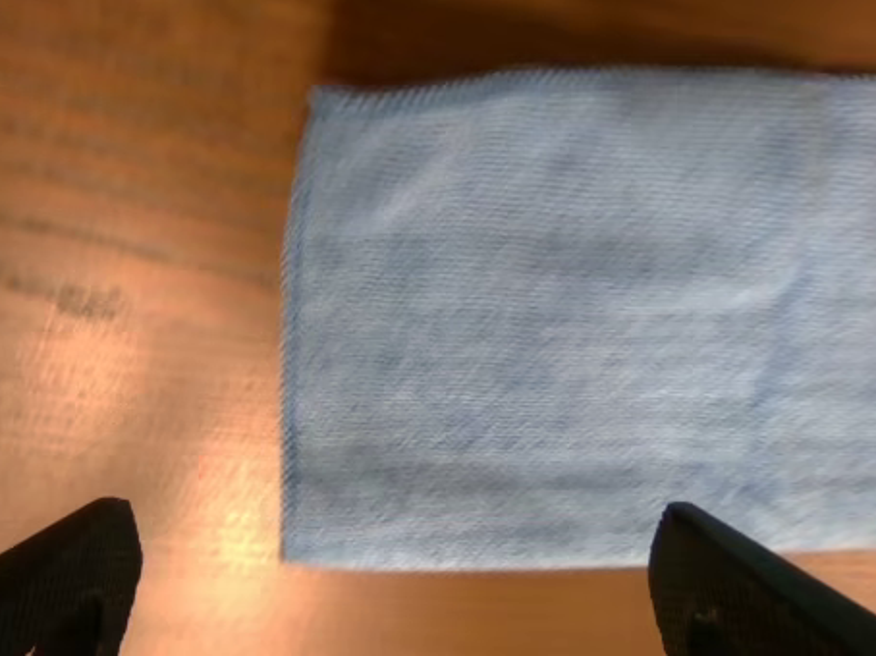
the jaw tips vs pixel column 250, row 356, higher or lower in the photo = lower
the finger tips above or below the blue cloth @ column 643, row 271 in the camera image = below
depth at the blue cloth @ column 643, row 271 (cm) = 19
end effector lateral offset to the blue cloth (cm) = 8 to the right
